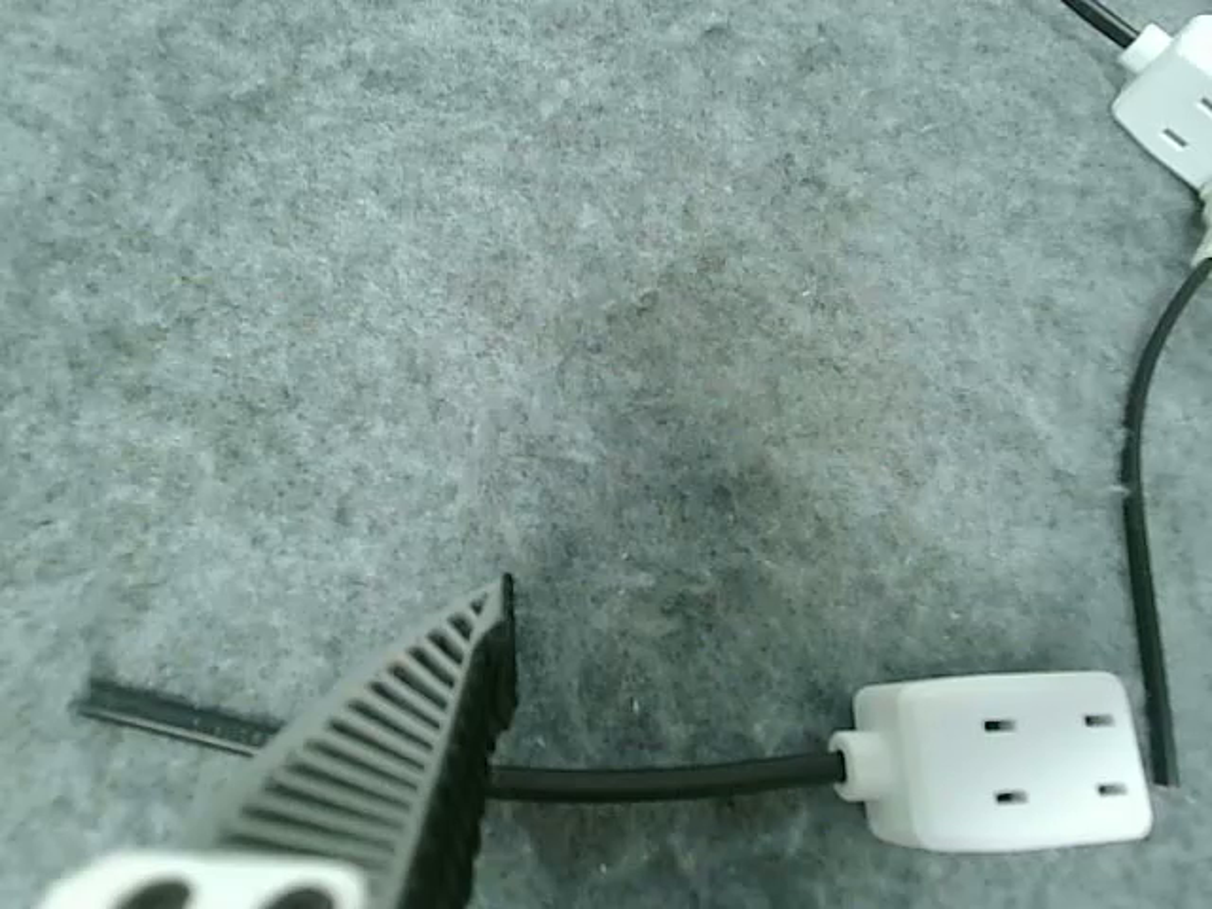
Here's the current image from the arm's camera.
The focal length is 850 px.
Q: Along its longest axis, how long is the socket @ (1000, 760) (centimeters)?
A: 5.6
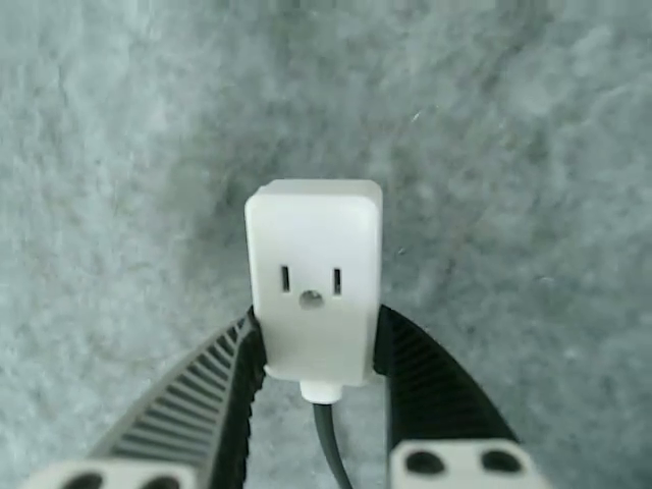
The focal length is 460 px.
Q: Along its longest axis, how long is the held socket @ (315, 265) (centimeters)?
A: 5.4
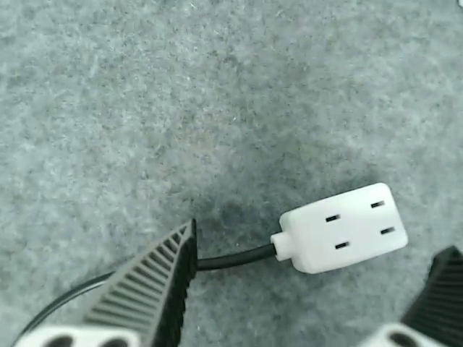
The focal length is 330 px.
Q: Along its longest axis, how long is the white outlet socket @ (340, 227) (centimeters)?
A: 5.6
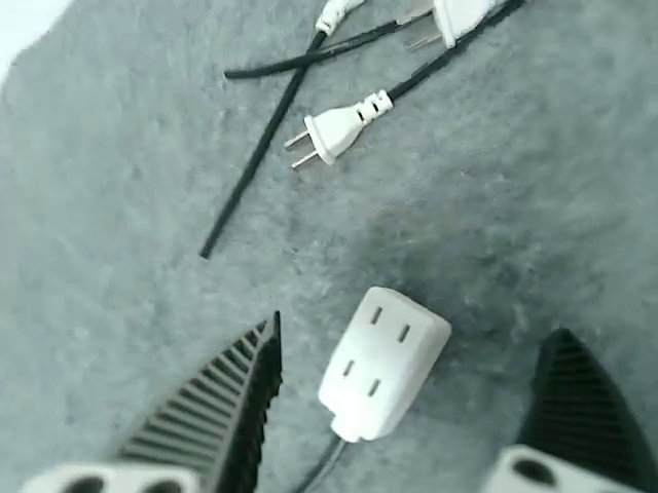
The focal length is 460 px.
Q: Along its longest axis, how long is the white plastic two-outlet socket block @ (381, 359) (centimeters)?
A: 5.6
